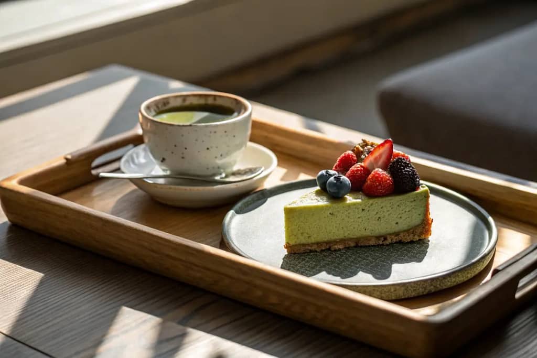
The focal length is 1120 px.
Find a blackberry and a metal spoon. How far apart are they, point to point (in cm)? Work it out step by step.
Blackberry: pixel (404, 175), depth ≈ 85.5 cm
Metal spoon: pixel (219, 177), depth ≈ 96.2 cm
Difference in the image plane ≈ 14.5 cm
Depth difference = 96.2 - 85.5 = 10.7 cm
Distance = √(difference in the image plane² + depth difference²) = √(14.5² + 10.7²) = 18.0 cm
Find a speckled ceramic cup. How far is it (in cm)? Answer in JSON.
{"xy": [196, 137], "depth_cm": 93.1}
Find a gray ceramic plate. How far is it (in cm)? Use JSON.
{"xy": [371, 263], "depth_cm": 82.1}
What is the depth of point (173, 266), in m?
0.831
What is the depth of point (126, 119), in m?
1.184
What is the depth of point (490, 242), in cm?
83.2
